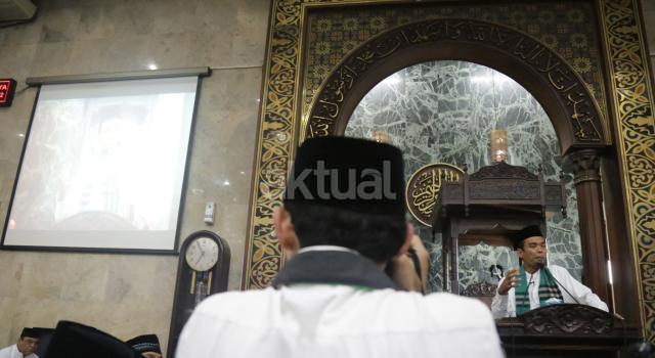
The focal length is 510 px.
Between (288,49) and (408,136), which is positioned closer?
(288,49)

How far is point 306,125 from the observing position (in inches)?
172

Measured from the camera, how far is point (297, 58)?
4613mm

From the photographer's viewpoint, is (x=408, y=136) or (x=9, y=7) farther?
(x=408, y=136)

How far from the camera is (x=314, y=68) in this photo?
460cm

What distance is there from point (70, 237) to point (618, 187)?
182 inches

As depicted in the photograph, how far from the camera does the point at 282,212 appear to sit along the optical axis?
1.13 metres

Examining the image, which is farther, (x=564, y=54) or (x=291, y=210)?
(x=564, y=54)

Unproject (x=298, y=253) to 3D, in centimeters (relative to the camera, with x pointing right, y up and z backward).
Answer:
(-6, -14, -100)

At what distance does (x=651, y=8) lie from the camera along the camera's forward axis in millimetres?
4426

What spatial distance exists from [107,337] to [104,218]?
3225 mm

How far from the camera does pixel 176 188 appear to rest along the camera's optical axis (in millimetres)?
4488

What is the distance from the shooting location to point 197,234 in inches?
163

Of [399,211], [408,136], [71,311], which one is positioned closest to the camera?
[399,211]

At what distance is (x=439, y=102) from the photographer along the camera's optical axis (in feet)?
23.2

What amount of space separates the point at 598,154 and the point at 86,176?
14.6 ft

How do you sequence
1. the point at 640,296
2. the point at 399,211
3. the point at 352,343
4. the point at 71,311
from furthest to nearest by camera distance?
the point at 71,311, the point at 640,296, the point at 399,211, the point at 352,343

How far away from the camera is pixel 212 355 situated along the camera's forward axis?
0.90 m

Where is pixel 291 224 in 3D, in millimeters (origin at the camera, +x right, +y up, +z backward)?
(-77, -97, -1094)

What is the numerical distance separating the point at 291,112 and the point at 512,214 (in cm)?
209

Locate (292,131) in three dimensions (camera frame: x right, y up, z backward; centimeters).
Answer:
(-30, 40, -436)

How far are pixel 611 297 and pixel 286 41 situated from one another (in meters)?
3.40

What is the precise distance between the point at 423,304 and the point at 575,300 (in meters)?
3.48
